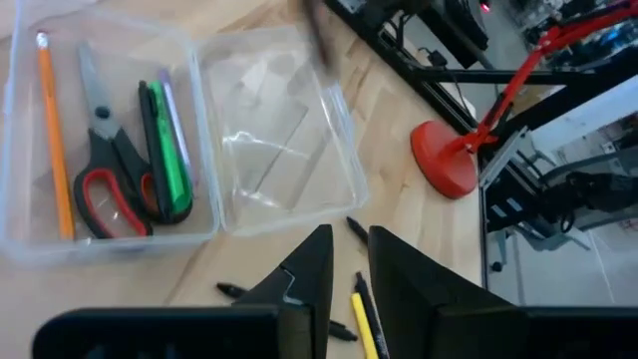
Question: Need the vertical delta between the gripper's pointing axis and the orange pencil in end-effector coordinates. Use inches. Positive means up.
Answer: 0.2

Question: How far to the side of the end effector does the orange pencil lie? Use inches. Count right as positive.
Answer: -8.1

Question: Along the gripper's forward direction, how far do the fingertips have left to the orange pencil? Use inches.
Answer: 5.2

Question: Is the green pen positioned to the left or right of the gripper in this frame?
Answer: left

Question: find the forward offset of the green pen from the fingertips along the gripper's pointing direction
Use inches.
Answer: 6.9

